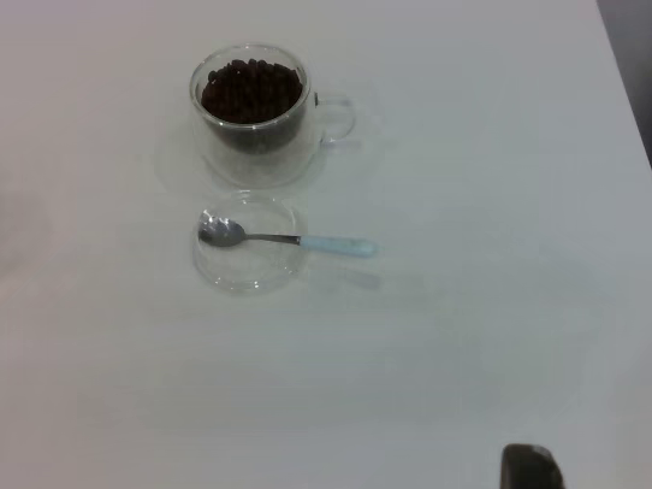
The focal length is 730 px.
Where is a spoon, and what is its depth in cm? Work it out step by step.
Position in the image: (218, 231)
Opposite edges: (198, 230), (375, 246)
Size in the image = √((375 - 198)² + (246 - 230)²) = 178 px
Real size ≈ 13.6 cm
Depth = focal length · real size / size in the image = 730 · 13.6 / 178 = 55.8 cm
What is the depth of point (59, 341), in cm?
51.4
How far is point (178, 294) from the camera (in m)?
0.534
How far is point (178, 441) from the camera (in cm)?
48.0
